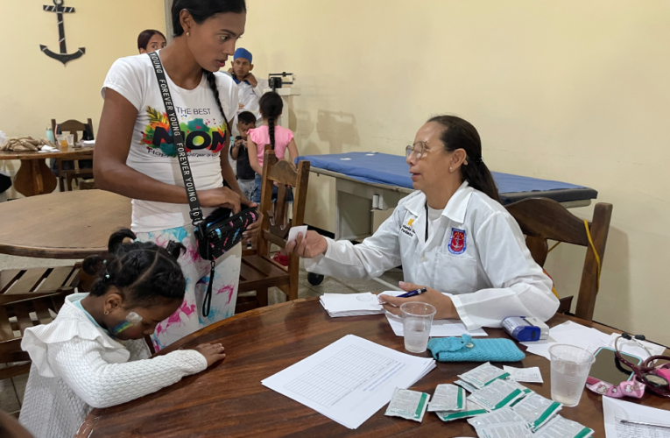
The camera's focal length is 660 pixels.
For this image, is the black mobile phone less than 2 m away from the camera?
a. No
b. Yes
b.

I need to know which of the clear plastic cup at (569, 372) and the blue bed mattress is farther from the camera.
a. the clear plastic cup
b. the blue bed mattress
b.

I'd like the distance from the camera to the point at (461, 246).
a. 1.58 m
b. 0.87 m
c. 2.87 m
a.

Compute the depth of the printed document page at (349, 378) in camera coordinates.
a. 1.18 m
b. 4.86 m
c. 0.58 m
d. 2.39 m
a.

